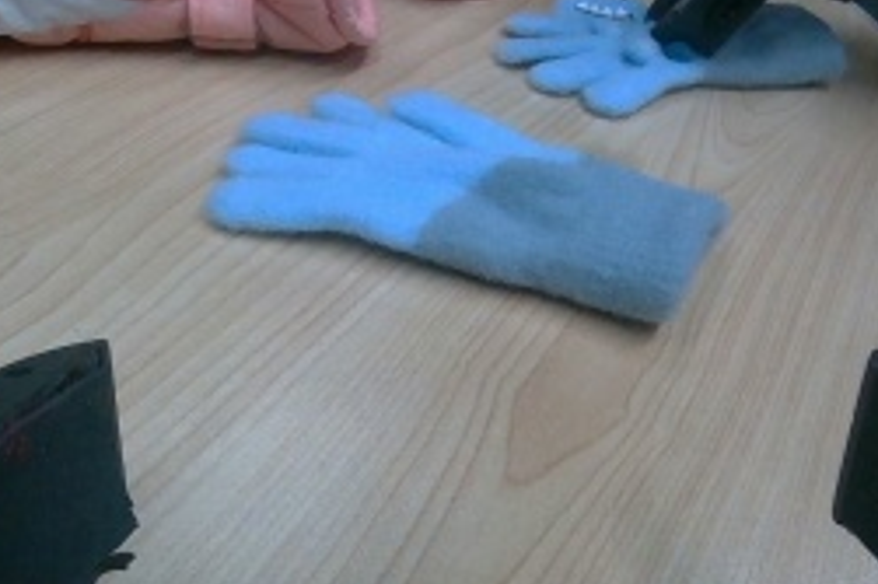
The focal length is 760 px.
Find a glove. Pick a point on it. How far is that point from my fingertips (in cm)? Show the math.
Where the fingertips would meet: pixel (474, 400), depth ≈ 11.4 cm
Glove: pixel (418, 180), depth ≈ 20.7 cm
Forward = object depth − fingertip depth = 20.7 − 11.4 = 9.3 cm
Right of the fingertips ≈ -0.7 cm
Down from the fingertips ≈ -5.4 cm
Total distance = √(forward² + right² + down²) = √(9.3² + (-0.7)² + (-5.4)²) = 10.8 cm
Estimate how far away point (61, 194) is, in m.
0.21
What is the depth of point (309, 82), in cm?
26.6
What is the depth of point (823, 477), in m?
0.16
